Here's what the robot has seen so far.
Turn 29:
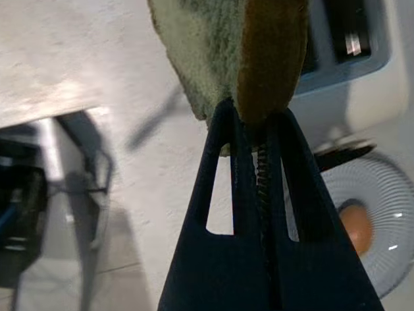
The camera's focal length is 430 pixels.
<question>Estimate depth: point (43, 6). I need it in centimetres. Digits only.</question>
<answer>39.1</answer>
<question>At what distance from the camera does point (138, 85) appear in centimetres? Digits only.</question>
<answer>42.5</answer>
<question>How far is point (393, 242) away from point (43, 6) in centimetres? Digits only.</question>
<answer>45.2</answer>
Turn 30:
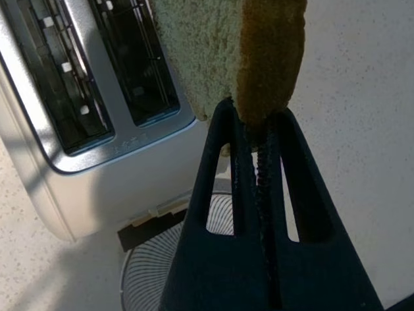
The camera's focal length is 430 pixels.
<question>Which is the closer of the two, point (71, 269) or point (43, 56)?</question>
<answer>point (43, 56)</answer>
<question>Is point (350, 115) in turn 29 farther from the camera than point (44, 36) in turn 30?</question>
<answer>yes</answer>
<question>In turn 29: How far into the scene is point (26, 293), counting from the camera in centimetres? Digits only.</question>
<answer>108.3</answer>
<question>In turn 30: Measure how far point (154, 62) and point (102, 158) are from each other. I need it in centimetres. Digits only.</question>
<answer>6.3</answer>
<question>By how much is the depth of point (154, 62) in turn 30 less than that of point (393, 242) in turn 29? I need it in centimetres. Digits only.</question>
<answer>25.3</answer>
